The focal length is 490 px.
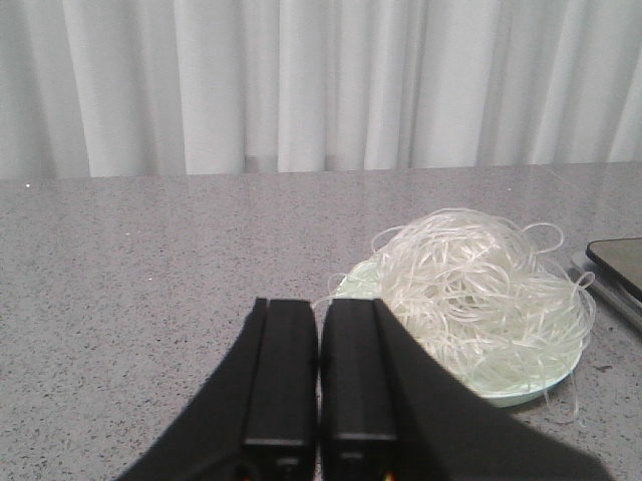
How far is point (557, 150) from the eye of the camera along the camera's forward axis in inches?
31.39

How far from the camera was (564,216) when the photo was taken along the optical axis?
59.3 cm

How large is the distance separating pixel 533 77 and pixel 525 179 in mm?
158

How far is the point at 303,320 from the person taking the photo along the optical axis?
0.105 m

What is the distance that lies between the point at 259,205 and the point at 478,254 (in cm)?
33.0

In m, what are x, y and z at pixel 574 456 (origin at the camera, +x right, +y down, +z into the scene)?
(0.032, 0.030, 0.062)

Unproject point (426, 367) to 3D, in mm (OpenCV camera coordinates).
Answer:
(18, 25, 83)

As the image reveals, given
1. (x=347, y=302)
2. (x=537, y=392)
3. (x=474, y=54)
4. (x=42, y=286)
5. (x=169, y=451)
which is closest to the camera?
(x=169, y=451)

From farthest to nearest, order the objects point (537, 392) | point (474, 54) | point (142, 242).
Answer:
point (474, 54) → point (142, 242) → point (537, 392)

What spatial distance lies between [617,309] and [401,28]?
435 mm

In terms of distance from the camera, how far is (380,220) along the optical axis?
0.579m

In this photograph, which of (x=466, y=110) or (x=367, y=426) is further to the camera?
(x=466, y=110)

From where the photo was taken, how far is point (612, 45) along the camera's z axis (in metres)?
0.733

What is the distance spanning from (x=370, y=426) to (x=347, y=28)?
2.199 ft

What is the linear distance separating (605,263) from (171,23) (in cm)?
56.8

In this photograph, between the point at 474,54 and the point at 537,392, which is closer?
the point at 537,392

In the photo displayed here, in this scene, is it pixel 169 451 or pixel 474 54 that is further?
pixel 474 54

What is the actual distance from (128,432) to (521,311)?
0.857ft

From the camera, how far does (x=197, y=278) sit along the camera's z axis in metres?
0.463

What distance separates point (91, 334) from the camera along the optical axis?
1.272 ft

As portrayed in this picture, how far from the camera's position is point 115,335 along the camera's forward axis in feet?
1.269

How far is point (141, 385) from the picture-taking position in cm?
33.9

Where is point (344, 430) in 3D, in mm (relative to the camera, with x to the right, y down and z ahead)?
(3, 33, 76)
